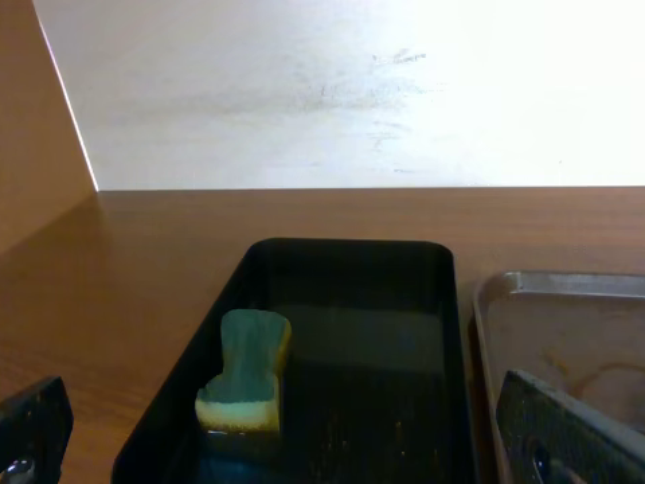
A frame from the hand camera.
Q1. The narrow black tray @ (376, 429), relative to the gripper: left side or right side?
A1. right

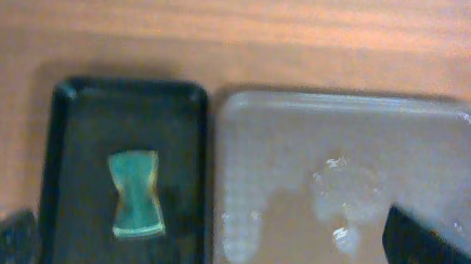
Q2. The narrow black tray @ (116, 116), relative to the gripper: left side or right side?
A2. left

